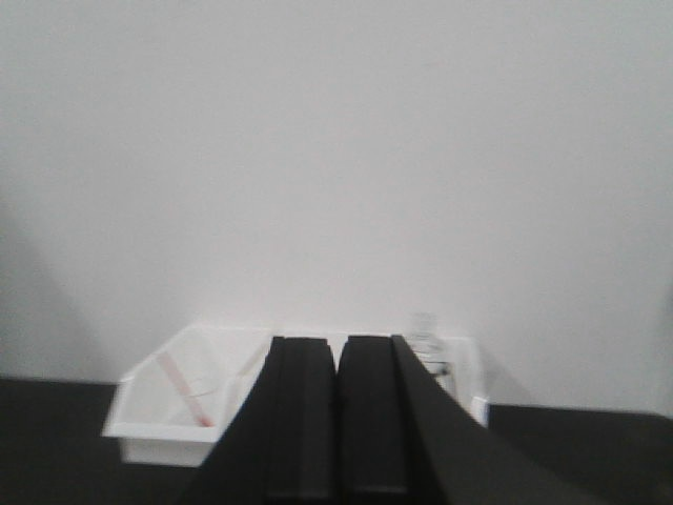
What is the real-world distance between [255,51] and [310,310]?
0.41m

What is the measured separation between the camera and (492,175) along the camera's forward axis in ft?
2.47

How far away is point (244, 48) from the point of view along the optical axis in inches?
30.62

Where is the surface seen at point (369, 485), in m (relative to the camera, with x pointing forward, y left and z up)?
(0.074, -0.005, -0.036)

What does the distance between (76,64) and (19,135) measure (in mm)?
158

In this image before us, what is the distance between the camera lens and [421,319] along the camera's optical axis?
676 millimetres

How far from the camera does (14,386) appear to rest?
90.3 centimetres

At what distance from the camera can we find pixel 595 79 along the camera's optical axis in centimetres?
70.4

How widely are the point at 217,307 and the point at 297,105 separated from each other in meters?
0.35

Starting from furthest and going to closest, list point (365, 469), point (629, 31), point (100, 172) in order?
point (100, 172) > point (629, 31) > point (365, 469)

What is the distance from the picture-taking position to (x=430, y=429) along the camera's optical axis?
8.0 centimetres

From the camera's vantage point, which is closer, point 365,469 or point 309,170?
point 365,469

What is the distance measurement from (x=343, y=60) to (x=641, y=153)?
0.43 meters

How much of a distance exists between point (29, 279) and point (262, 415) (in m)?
0.97

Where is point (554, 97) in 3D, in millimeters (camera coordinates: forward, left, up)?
(718, -301, 190)

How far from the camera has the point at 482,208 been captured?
76.3cm

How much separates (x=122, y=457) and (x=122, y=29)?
0.62m

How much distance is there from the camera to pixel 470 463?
0.07 m

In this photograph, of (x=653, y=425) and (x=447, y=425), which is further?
(x=653, y=425)

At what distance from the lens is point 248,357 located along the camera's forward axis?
0.83m

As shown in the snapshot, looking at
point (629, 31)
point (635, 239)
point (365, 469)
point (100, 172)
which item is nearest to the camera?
point (365, 469)

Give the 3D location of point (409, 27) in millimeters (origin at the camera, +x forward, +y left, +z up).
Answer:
(731, -104, 291)
